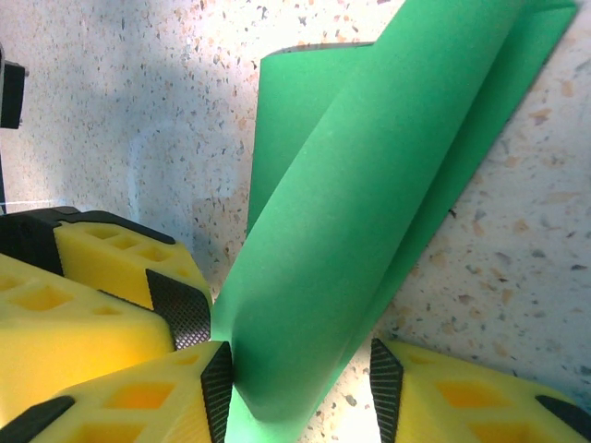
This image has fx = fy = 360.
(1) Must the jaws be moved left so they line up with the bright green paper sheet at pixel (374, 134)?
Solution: No
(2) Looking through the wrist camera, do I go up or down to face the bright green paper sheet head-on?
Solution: To point right at the bright green paper sheet, the image-frame shift for the gripper is up.
